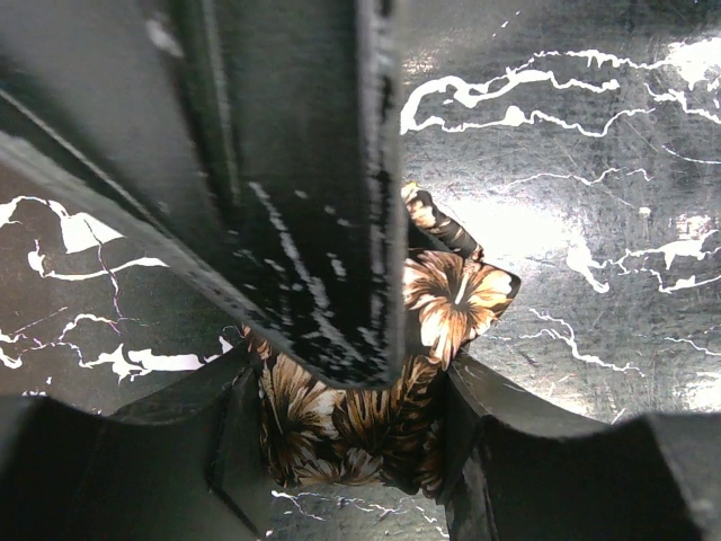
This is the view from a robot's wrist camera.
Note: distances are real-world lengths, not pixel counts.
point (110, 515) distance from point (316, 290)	3.5 centimetres
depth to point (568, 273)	16.0 centimetres
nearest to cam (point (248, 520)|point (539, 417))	point (539, 417)
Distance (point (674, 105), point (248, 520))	19.3 centimetres
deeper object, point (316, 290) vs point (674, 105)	point (674, 105)
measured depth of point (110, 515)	4.6 centimetres
